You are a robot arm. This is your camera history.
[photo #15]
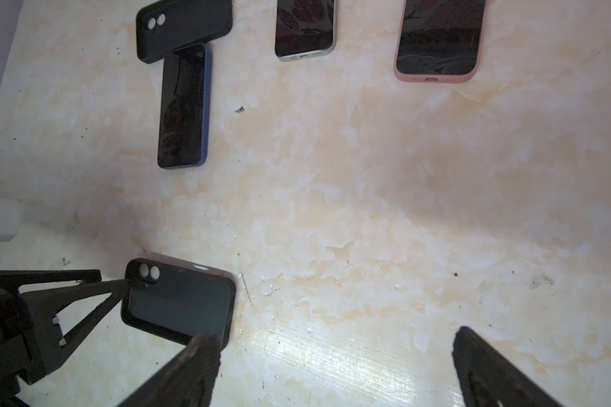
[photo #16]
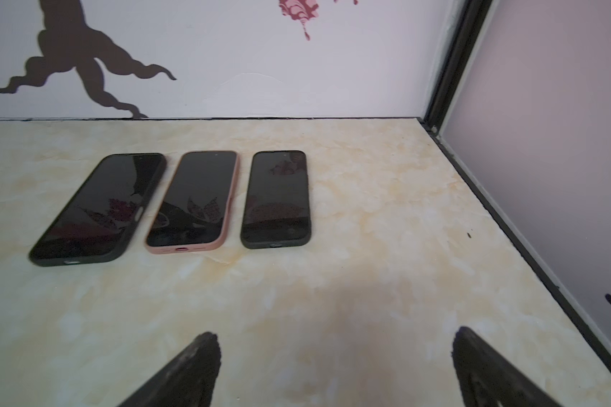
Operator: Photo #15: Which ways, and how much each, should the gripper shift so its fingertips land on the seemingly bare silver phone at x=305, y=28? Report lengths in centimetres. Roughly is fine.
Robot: Left: 3 cm, up: 13 cm, forward: 26 cm.
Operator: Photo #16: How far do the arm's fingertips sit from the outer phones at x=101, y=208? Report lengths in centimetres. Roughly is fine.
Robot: 30 cm.
